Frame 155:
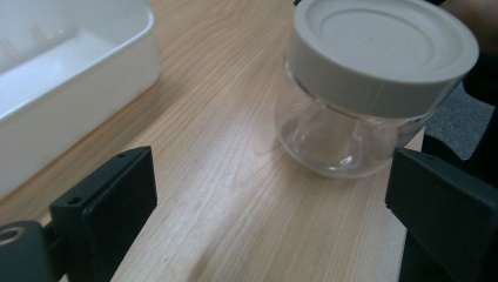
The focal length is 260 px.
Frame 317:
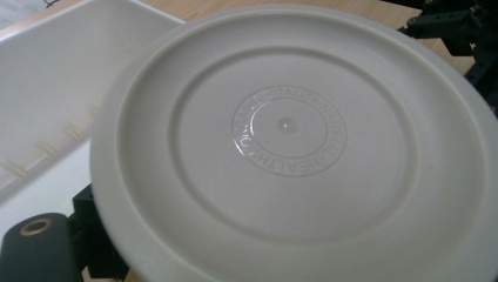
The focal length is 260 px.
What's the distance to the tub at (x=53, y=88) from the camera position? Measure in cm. 19.4 cm
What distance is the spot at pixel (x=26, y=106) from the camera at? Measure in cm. 18.5 cm
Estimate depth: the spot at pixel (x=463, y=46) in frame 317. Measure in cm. 20.9 cm
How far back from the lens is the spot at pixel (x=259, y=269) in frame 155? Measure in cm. 13.3 cm
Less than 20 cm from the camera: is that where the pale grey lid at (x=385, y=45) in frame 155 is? yes
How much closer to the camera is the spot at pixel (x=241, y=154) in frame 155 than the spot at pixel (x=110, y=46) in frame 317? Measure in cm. 3.7 cm
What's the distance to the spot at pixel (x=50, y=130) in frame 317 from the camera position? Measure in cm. 20.4 cm
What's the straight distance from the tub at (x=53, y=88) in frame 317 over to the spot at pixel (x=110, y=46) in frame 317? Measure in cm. 5.5 cm
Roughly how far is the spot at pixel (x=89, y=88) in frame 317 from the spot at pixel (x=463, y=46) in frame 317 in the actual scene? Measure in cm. 31.5 cm
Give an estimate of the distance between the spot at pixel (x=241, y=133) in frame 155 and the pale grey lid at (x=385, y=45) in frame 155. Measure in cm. 10.5 cm
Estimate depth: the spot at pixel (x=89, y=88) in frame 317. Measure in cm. 21.6 cm
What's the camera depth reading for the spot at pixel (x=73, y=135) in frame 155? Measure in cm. 16.2 cm
